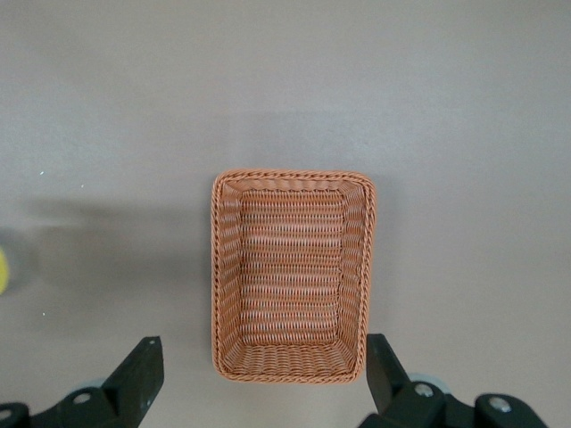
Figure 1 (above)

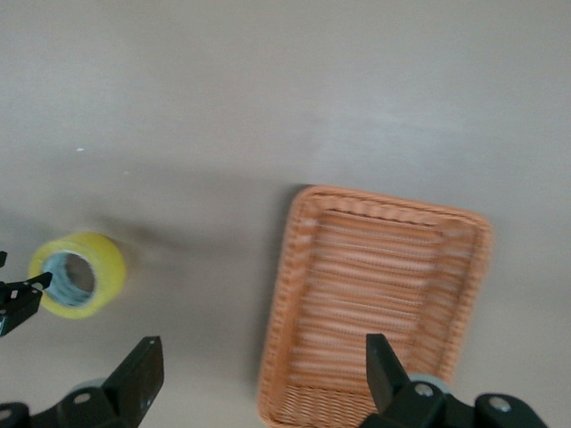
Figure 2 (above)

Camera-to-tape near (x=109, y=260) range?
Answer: 46.2 cm.
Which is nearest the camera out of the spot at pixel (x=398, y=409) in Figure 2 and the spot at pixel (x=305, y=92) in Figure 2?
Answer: The spot at pixel (x=398, y=409) in Figure 2.
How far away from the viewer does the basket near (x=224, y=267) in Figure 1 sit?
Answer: 54.2 cm.
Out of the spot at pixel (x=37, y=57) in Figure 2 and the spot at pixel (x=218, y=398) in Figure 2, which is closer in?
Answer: The spot at pixel (x=37, y=57) in Figure 2.
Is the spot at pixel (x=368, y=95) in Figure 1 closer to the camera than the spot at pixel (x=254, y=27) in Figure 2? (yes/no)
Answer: No.
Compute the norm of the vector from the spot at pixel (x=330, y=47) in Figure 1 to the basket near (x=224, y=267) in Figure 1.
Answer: 38.1 cm.
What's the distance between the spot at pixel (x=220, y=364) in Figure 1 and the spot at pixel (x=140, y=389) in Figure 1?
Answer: 46.5 cm.
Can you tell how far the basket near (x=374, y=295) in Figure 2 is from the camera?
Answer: 48.5 cm.
